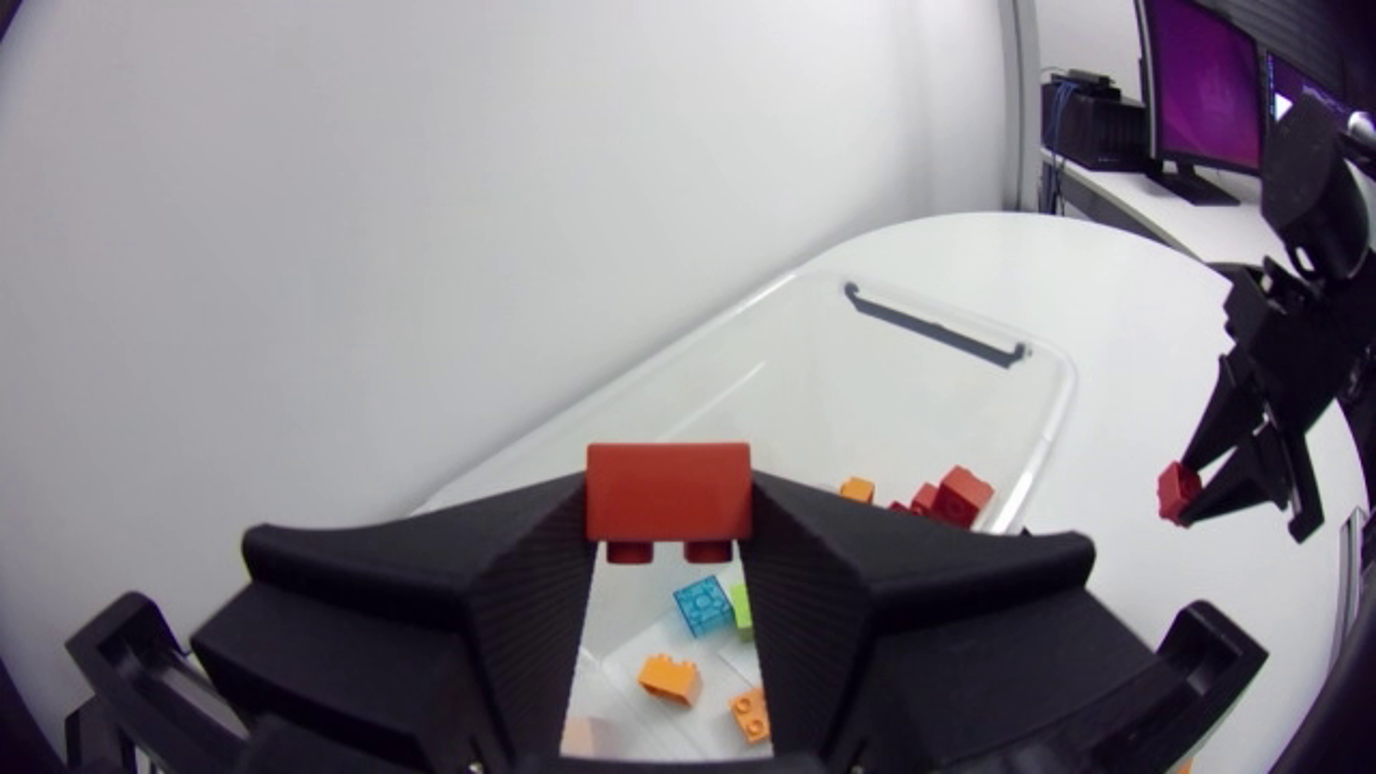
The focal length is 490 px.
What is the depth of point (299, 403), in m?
0.349
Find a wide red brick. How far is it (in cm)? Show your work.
Location: (669, 493)
Edge pixels: (668, 443), (668, 540)
Size in pixels = 540 - 443 = 97 px
Real size ≈ 2.0 cm
Distance from the camera = focal length · real size / size in pixels = 490 · 2.0 / 97 = 10.1 cm
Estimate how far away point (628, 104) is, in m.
0.457
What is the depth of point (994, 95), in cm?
101.9
